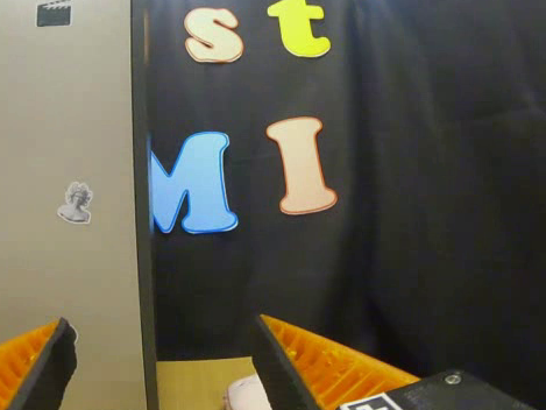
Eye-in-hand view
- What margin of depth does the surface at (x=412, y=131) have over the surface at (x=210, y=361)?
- 119 mm
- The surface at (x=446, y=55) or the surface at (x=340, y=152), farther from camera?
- The surface at (x=340, y=152)
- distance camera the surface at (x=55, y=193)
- 318 mm
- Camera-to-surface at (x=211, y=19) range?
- 952 mm
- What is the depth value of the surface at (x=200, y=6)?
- 950 mm
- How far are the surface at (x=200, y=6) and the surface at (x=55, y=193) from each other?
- 911 mm
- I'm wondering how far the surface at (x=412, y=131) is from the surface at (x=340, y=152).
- 205 mm
